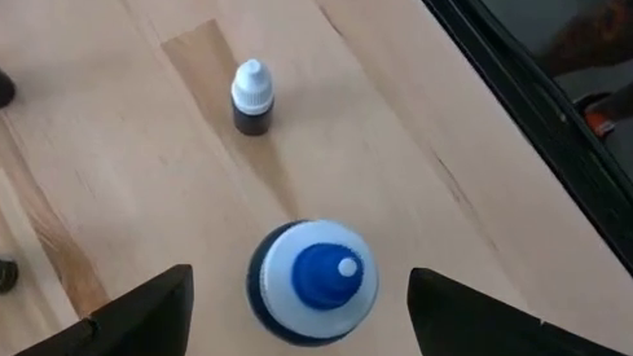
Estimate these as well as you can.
The image puts the cap at [251, 87] at a depth of sixteen centimetres.
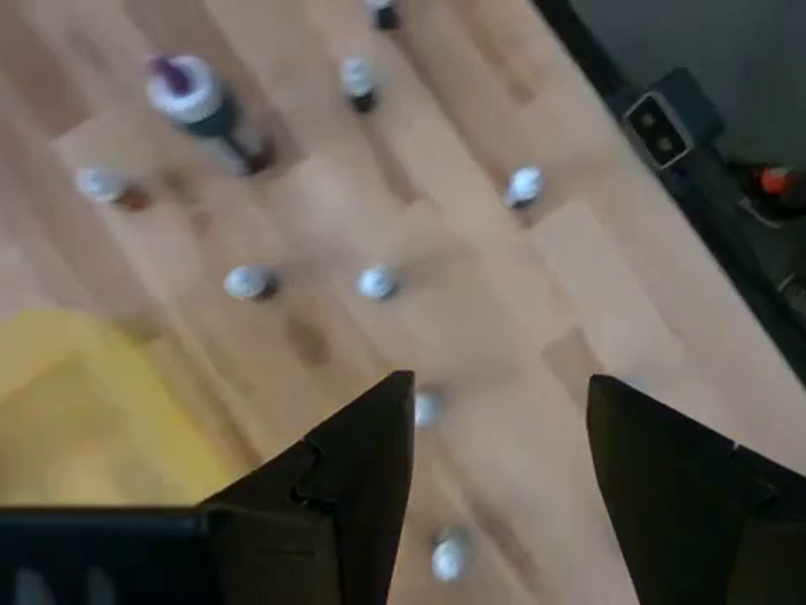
The image puts the white cap at [101, 185] at a depth of thirty-one centimetres.
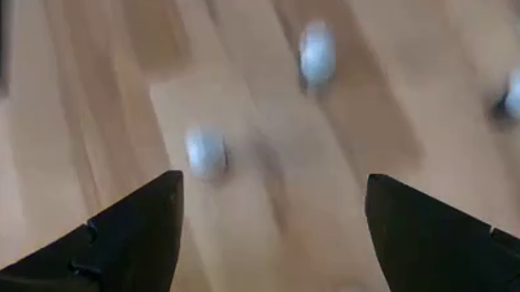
The image puts the small bottle at [204, 139] at a depth of twenty centimetres.
